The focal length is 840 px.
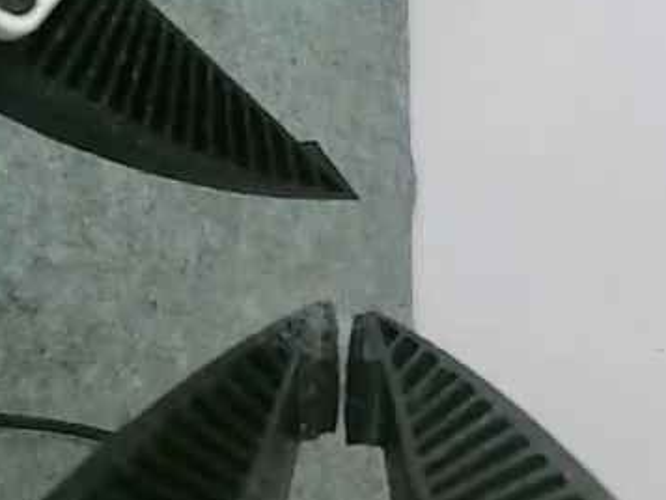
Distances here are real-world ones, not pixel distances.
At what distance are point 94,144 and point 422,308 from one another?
0.498 meters

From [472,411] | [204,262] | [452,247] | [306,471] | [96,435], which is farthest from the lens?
[452,247]

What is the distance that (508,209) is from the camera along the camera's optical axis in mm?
572

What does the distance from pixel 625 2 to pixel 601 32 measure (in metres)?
0.025

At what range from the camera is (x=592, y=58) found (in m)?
0.547

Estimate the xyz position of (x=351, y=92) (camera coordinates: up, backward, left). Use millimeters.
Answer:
(111, -587, -13)

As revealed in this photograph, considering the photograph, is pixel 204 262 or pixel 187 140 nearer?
pixel 187 140

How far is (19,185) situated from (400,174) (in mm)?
286

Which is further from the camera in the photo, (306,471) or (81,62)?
(306,471)

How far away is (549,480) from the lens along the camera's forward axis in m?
0.093

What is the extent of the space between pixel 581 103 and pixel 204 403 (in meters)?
0.491

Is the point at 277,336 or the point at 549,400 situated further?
the point at 549,400

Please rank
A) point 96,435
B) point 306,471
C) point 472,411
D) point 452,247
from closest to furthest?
point 472,411, point 96,435, point 306,471, point 452,247

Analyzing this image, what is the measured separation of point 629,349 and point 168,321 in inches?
10.60

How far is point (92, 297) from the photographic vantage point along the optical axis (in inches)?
16.79

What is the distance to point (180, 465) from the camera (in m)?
0.097

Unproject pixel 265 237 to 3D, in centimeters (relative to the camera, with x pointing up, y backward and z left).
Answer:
(0.8, -51.2, 4.0)

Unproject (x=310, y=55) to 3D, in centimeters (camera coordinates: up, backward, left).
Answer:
(13.1, -56.1, 1.5)

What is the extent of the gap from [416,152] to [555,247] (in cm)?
14.0

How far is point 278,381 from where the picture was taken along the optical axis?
113 millimetres

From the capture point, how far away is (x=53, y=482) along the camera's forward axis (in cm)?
40.3

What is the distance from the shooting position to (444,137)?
2.024ft

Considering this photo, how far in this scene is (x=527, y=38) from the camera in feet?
1.910
